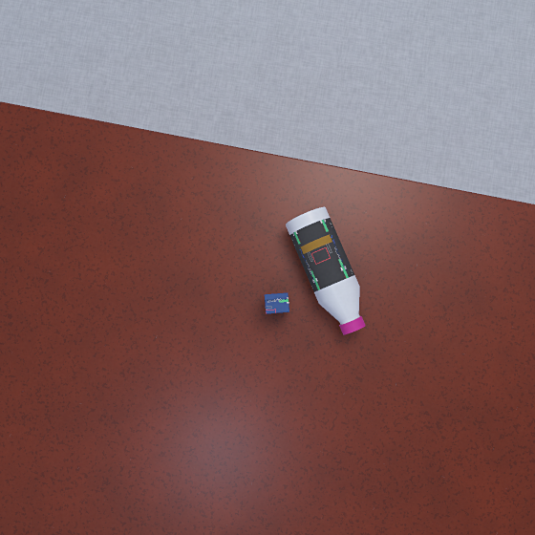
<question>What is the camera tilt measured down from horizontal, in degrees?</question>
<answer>85°</answer>
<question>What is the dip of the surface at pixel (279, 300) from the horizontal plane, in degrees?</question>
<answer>0°</answer>
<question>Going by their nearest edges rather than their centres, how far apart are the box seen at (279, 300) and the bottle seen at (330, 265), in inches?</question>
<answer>1.2 in</answer>
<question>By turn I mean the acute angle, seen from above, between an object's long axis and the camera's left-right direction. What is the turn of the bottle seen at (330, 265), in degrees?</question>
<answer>67°</answer>
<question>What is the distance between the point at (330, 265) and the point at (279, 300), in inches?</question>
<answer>2.9 in</answer>
